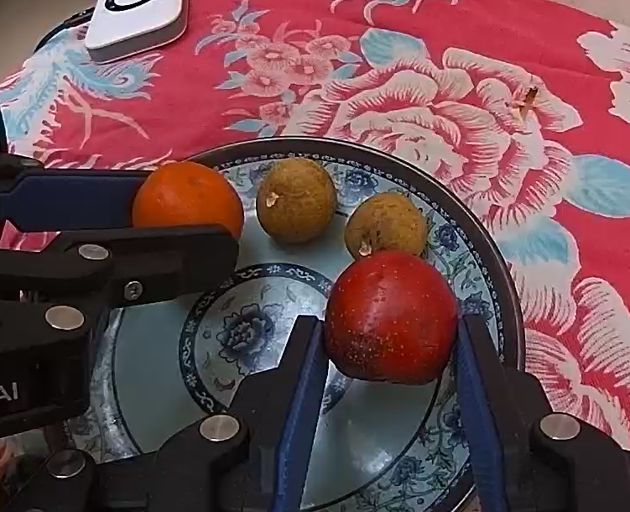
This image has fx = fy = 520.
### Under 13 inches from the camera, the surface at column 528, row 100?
Yes.

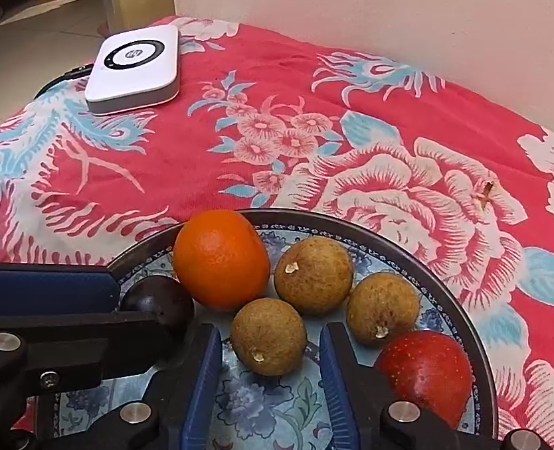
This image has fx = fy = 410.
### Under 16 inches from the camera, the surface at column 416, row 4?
Yes.

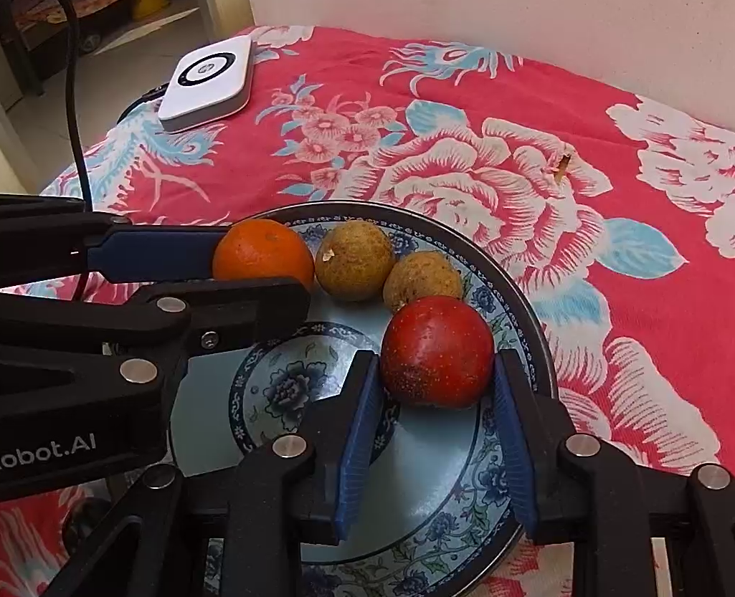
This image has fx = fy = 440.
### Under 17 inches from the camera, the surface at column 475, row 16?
Yes.

